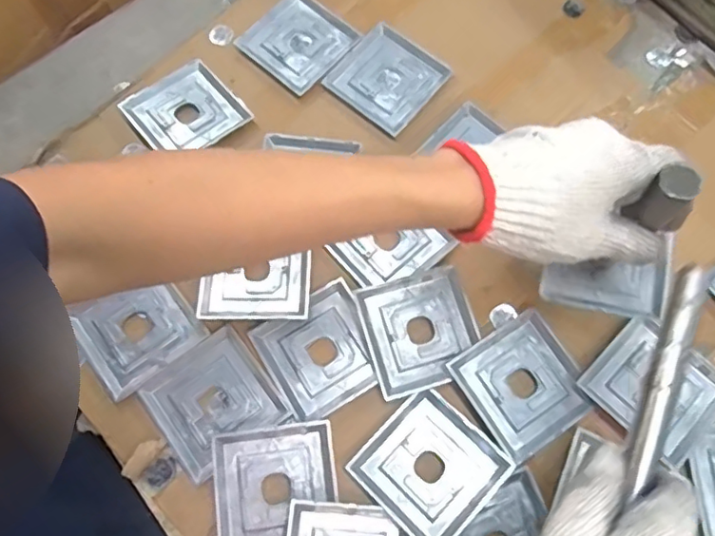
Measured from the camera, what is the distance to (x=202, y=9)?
57.2 centimetres

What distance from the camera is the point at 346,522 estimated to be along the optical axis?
421mm

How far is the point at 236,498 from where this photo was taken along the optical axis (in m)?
0.425

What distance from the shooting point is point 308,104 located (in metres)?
0.543

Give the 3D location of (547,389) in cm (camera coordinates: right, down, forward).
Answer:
(14.8, 9.5, 45.1)

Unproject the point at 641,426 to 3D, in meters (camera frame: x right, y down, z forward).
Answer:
(0.167, 0.093, 0.341)

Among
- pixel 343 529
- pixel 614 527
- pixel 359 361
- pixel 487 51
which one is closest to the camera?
pixel 614 527

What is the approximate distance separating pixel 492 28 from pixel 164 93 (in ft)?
1.044

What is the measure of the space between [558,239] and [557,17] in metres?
0.328

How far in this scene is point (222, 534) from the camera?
41.9 centimetres

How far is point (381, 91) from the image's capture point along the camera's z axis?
0.538m

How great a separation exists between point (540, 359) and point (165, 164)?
321 millimetres

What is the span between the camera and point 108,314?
477 millimetres

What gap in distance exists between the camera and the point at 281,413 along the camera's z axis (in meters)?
0.449

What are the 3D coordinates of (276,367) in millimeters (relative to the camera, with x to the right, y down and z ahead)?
(-66, 80, 464)

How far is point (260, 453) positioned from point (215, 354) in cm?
8.8

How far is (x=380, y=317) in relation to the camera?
460 mm

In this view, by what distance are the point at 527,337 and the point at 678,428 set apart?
0.413ft

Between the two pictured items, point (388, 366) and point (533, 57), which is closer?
point (388, 366)

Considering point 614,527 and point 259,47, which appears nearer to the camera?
point 614,527

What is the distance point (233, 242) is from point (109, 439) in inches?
9.67

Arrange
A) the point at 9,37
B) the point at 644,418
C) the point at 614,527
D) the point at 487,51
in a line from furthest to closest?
1. the point at 9,37
2. the point at 487,51
3. the point at 644,418
4. the point at 614,527
